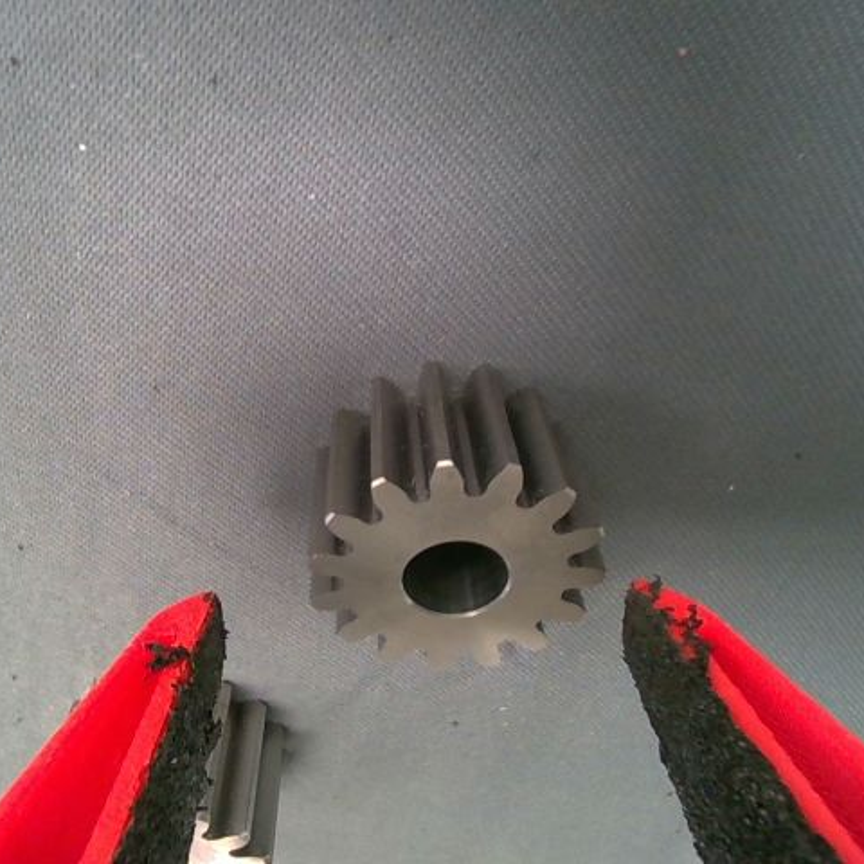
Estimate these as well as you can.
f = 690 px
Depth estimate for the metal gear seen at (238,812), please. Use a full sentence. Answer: Measured from the camera, the metal gear seen at (238,812) is 0.139 metres away.
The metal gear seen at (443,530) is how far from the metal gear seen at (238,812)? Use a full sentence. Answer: The distance of the metal gear seen at (238,812) from the metal gear seen at (443,530) is about 0.087 metres.
